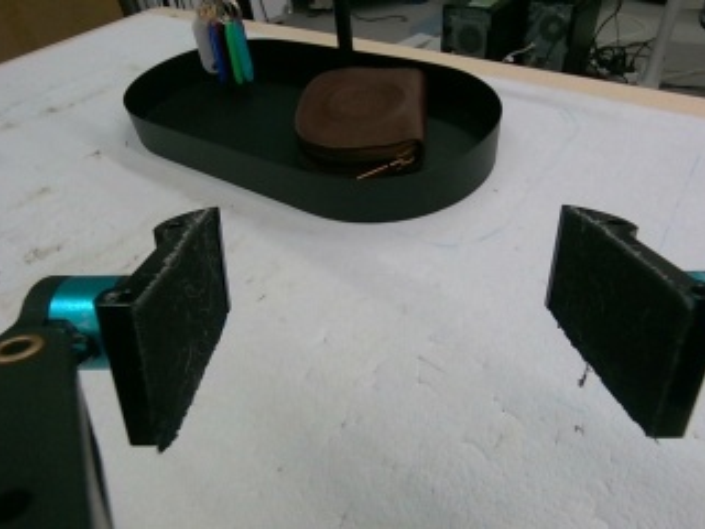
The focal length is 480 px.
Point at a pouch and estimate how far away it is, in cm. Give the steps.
Position in the image: (362, 104)
Opposite edges: (296, 122), (424, 122)
Size in the image = 424 - 296 = 128 px
True size ≈ 8.0 cm
Distance = focal length * true size / size in the image = 480 * 8.0 / 128 = 30.0 cm
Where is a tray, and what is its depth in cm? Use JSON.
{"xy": [214, 126], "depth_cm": 37.4}
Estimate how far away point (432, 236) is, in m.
0.254
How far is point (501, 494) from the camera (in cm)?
15.8
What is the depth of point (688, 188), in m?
0.261
